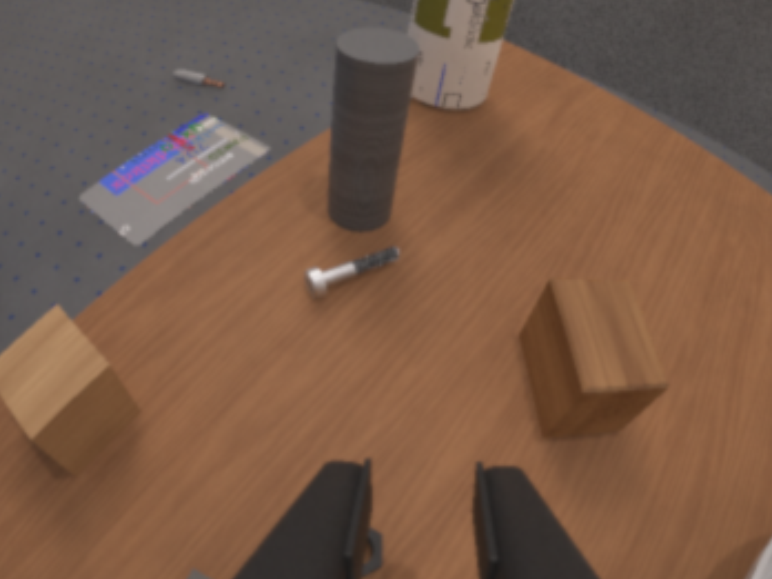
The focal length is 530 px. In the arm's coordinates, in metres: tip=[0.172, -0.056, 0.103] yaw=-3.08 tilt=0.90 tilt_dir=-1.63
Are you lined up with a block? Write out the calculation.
Block: pixel (588, 358)
Where the gripper would land, going straight down: (386, 551)
Error right in the image ≈ 0.056 m
Error up in the image ≈ 0.055 m
Image right, in the arm's axes = (cos(yaw), sin(yaw)) = (cos(-3.08), sin(-3.08)) = (-0.998, -0.062)
Image up, in the arm's axes = (-sin(yaw), cos(yaw)) = (0.062, -0.998)
Move = error right × image right + error up × image up = 0.056 × (-0.998, -0.062) + 0.055 × (0.062, -0.998) = (-0.052, -0.058) m
Target = tip + move = (0.172, -0.056) + (-0.052, -0.058) = (0.120, -0.114) m
Length of the move = √((-0.052)² + (-0.058)²) = 0.078 m
Lined up (within 0.02 m)? 0.078 ≥ 0.02, so no
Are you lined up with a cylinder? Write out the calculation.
Cylinder: pixel (369, 125)
Where the gripper would land, going straight down: (386, 551)
Error right in the image ≈ -0.021 m
Error up in the image ≈ 0.131 m
Image right, in the arm's axes = (cos(yaw), sin(yaw)) = (cos(-3.08), sin(-3.08)) = (-0.998, -0.062)
Image up, in the arm's axes = (-sin(yaw), cos(yaw)) = (0.062, -0.998)
Move = error right × image right + error up × image up = -0.021 × (-0.998, -0.062) + 0.131 × (0.062, -0.998) = (0.029, -0.129) m
Target = tip + move = (0.172, -0.056) + (0.029, -0.129) = (0.201, -0.185) m
Length of the move = √(0.029² + (-0.129)²) = 0.132 m
Lined up (within 0.02 m)? 0.132 ≥ 0.02, so no
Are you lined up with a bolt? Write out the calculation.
Bolt: pixel (347, 271)
Where the gripper would land, going straight down: (386, 551)
Error right in the image ≈ -0.023 m
Error up in the image ≈ 0.102 m
Image right, in the arm's axes = (cos(yaw), sin(yaw)) = (cos(-3.08), sin(-3.08)) = (-0.998, -0.062)
Image up, in the arm's axes = (-sin(yaw), cos(yaw)) = (0.062, -0.998)
Move = error right × image right + error up × image up = -0.023 × (-0.998, -0.062) + 0.102 × (0.062, -0.998) = (0.029, -0.100) m
Target = tip + move = (0.172, -0.056) + (0.029, -0.100) = (0.201, -0.156) m
Length of the move = √(0.029² + (-0.100)²) = 0.104 m
Lined up (within 0.02 m)? 0.104 ≥ 0.02, so no
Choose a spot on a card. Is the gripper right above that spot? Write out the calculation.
Card: pixel (171, 176)
Where the gripper would land, going straight down: (386, 551)
Error right in the image ≈ -0.116 m
Error up in the image ≈ 0.155 m
Image right, in the arm's axes = (cos(yaw), sin(yaw)) = (cos(-3.08), sin(-3.08)) = (-0.998, -0.062)
Image up, in the arm's axes = (-sin(yaw), cos(yaw)) = (0.062, -0.998)
Move = error right × image right + error up × image up = -0.116 × (-0.998, -0.062) + 0.155 × (0.062, -0.998) = (0.125, -0.147) m
Target = tip + move = (0.172, -0.056) + (0.125, -0.147) = (0.297, -0.203) m
Length of the move = √(0.125² + (-0.147)²) = 0.193 m
Lined up (within 0.02 m)? 0.193 ≥ 0.02, so no
